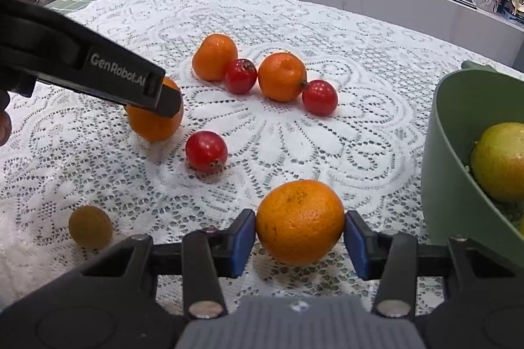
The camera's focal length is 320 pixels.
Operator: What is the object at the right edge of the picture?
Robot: It is a green container with a greenish round fruit inside.
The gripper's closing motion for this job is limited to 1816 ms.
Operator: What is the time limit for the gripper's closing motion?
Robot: The limit is 1816 ms.
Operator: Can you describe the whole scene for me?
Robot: Black robot grippers are working over a table covered with a white lace cloth. Orange citrus fruits, small red tomato-like fruits and a brown round fruit are spread across it. A green container on the right has more fruit inside.
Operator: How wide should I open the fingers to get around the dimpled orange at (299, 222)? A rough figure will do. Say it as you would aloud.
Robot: forty millimetres
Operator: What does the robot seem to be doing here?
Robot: It seems to be picking up or sorting fruit from a table.
